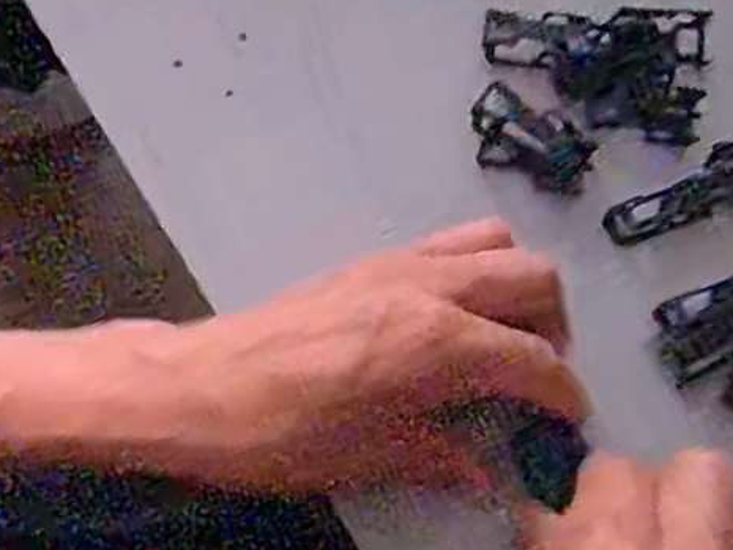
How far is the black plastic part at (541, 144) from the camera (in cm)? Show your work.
Opposite edges: (472, 105), (590, 169)
Physical size ≈ 4.9 cm
Apparent size = sqrt((590 - 472)^2 + (169 - 105)^2) = 134 px
Focal length ≈ 960 px
Distance = focal length * physical size / apparent size = 960 * 4.9 / 134 = 35.1 cm
